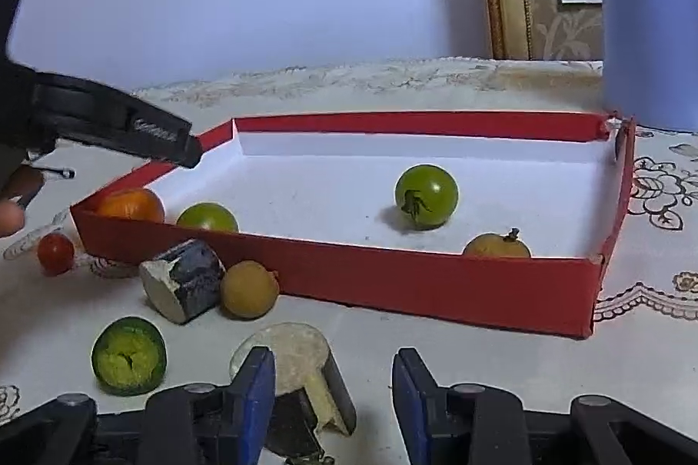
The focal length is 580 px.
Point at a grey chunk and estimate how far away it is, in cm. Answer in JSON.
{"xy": [183, 279], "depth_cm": 26.2}
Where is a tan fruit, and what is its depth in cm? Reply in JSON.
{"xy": [248, 289], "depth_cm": 26.1}
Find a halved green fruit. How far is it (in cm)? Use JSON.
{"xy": [129, 357], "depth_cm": 21.9}
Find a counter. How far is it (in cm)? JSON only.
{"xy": [685, 364], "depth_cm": 18.4}
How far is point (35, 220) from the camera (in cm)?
45.4
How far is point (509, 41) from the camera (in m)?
0.944
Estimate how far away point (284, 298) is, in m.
0.279
